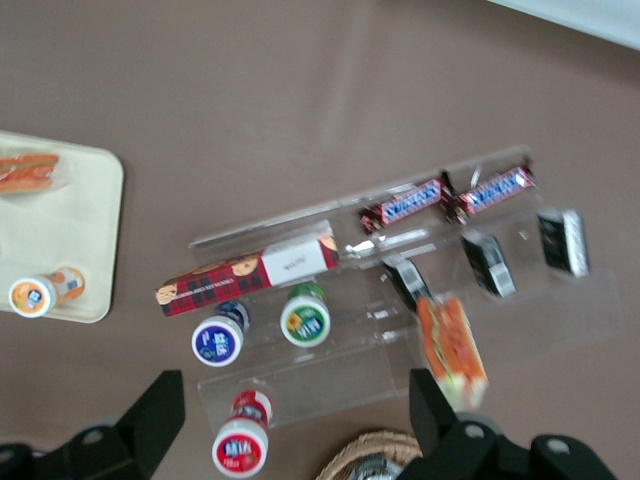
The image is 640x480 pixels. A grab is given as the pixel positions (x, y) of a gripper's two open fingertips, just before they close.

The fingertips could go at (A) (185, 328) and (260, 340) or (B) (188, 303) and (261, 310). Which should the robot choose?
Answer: A

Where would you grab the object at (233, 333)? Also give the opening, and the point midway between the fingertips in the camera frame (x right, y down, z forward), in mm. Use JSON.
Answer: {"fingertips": [[194, 316], [250, 350]], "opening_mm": 77, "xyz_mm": [-121, 111, 460]}

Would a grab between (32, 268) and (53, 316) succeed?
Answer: Yes

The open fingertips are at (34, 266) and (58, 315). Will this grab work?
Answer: Yes

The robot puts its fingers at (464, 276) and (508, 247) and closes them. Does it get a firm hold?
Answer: Yes

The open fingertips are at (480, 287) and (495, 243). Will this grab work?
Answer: No

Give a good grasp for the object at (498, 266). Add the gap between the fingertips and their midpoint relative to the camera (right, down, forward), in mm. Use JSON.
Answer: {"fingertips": [[466, 272], [510, 257]], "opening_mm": 59, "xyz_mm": [207, 32, 485]}

